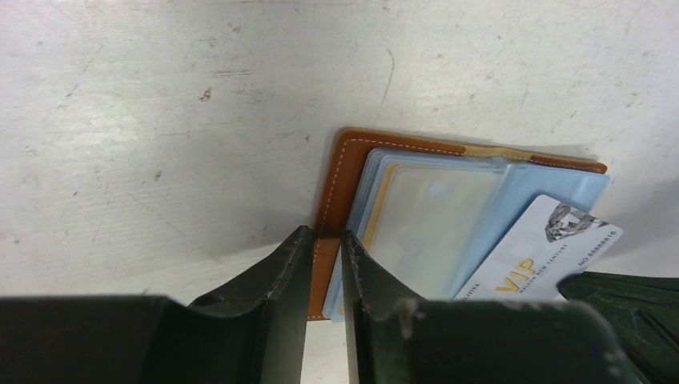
Input: Relative to where the hand is now, is the white VIP card left or right?
Output: right
Input: How far does the hand need to go straight ahead to be even with the white VIP card, in m? Digits only.
Output: 0.017
